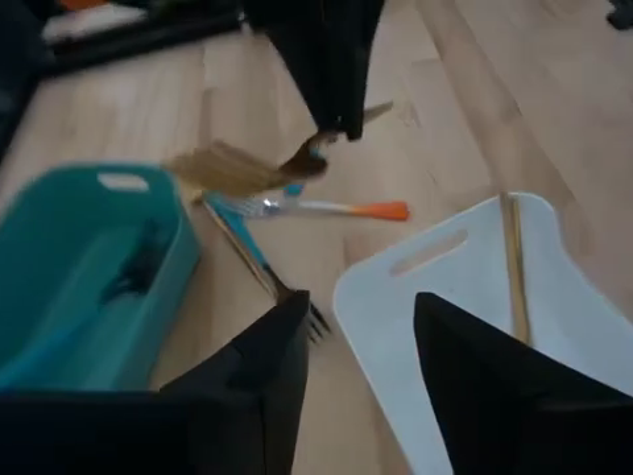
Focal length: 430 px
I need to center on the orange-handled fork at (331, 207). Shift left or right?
left
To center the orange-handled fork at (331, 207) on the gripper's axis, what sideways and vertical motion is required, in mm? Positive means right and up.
[-11, -45]
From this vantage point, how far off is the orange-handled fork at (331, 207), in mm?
375
